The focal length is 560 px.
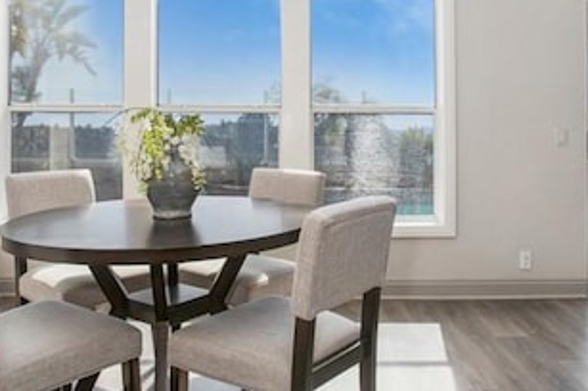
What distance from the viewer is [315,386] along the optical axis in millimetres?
1774

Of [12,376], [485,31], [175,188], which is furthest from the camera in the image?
[485,31]

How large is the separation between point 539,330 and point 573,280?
0.76 metres

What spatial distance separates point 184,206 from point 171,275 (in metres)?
0.34

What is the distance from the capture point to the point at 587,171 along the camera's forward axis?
376cm

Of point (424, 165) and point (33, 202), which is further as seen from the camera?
point (424, 165)

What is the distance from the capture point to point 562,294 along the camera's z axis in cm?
384

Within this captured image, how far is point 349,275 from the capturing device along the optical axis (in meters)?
1.75

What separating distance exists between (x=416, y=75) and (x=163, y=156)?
2.25 m

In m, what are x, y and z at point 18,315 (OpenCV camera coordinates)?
(-0.94, 0.39, 1.97)

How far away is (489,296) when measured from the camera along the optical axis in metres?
3.82

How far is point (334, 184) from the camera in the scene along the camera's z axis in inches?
152

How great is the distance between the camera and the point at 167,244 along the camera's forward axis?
68.9 inches

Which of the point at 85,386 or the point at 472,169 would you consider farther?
the point at 472,169

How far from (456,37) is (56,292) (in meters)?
2.79

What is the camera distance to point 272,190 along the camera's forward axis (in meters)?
2.87

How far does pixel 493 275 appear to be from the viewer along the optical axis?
3.82 meters

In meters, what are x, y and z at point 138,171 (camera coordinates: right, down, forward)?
(-0.60, -0.10, 2.16)

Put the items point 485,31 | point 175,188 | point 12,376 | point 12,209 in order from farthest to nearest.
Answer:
1. point 485,31
2. point 12,209
3. point 175,188
4. point 12,376

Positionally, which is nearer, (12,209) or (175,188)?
(175,188)

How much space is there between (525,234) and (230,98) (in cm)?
216

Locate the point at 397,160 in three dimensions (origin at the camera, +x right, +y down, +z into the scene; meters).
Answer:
(0.71, -0.27, 3.87)

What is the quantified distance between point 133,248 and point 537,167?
2951mm
